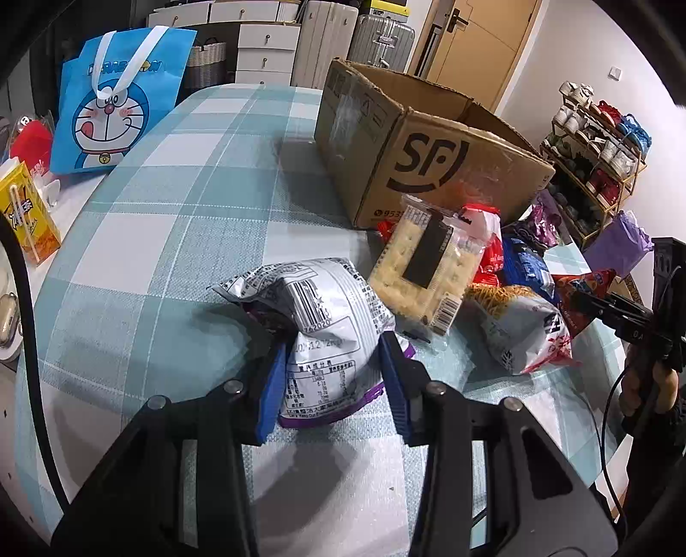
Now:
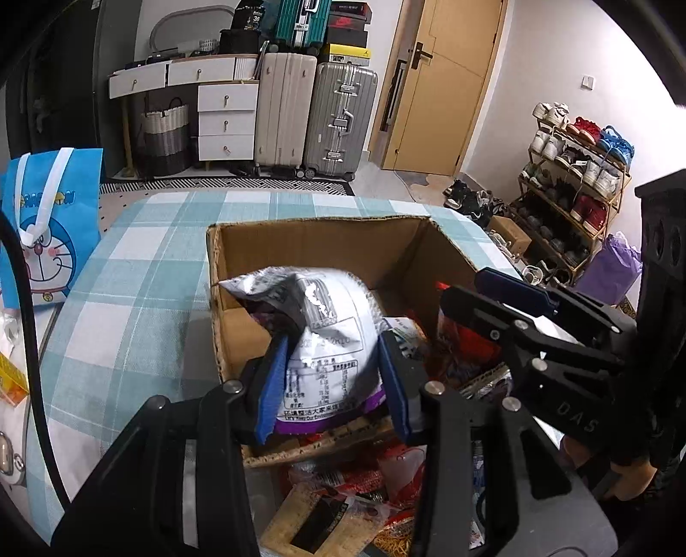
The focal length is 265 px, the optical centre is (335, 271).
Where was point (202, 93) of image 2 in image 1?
[243, 31]
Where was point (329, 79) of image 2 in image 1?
[369, 30]
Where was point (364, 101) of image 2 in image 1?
[400, 53]
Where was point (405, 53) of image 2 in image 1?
[441, 17]
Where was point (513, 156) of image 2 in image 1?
[537, 125]
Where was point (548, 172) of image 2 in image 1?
[568, 144]
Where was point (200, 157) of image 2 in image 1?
hidden
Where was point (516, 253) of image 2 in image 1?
hidden
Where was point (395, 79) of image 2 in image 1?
[428, 42]
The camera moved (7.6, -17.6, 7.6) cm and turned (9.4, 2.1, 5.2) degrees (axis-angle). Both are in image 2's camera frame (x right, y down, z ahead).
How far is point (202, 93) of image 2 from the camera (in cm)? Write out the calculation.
Same point in image 1: (243, 31)
Lens distortion: too large to triangulate
Depth by eye ≈ 130.0 cm
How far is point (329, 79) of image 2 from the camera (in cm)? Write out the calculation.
Same point in image 1: (369, 30)
Lens distortion: too large to triangulate
Depth by eye ≈ 135.1 cm
